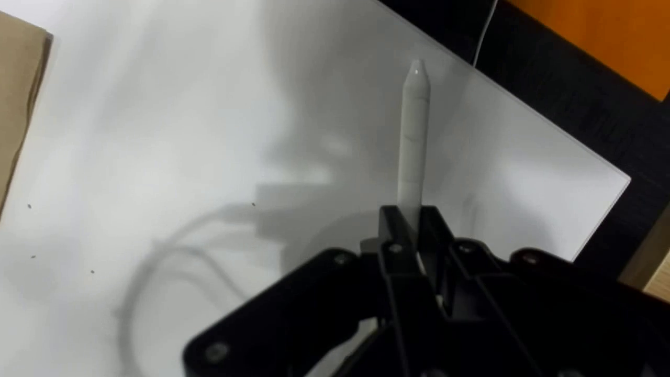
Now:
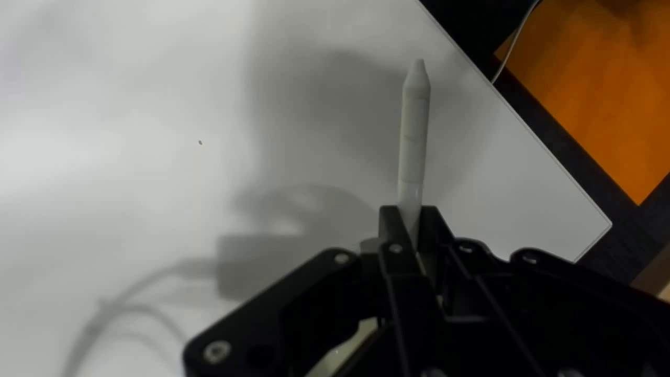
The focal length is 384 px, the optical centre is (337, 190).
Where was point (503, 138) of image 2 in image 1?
[515, 129]
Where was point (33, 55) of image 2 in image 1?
[100, 170]
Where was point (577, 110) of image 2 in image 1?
[583, 21]
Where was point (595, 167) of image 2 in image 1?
[612, 74]
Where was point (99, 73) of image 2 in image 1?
[156, 170]
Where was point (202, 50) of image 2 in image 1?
[234, 126]
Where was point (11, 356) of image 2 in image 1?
out of view
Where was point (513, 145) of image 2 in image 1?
[525, 133]
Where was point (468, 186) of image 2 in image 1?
[492, 179]
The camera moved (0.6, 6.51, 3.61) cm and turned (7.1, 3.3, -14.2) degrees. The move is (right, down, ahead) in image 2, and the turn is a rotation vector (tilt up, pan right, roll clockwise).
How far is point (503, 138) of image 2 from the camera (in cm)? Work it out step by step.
Match in image 1: (515, 129)
Lens distortion: small
Corrected for the turn = (515, 129) rotated by (-7.1, -3.3, 14.2) degrees = (492, 219)
Shift in y = 219 − 138 = 81 px
Pixels from centre = 219 − 190 = 29 px
Depth = (focal length × move down − pixels from centre × move ahead) ÷ shift = (384 × 6.51 − 29 × 3.61) ÷ 81 = (2499.84 − 104.69) ÷ 81 = 2395.15 ÷ 81 = 29.6 cm
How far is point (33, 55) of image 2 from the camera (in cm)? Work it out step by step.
Match in image 1: (100, 170)
Lens distortion: small
Corrected for the turn = (100, 170) rotated by (-7.1, -3.3, 14.2) degrees = (77, 155)
Shift in y = 155 − 55 = 100 px
Pixels from centre = 155 − 190 = -35 px
Depth = (focal length × move down − pixels from centre × move ahead) ÷ shift = (384 × 6.51 − (-35) × 3.61) ÷ 100 = (2499.84 − (-126.35)) ÷ 100 = 2626.19 ÷ 100 = 26.3 cm
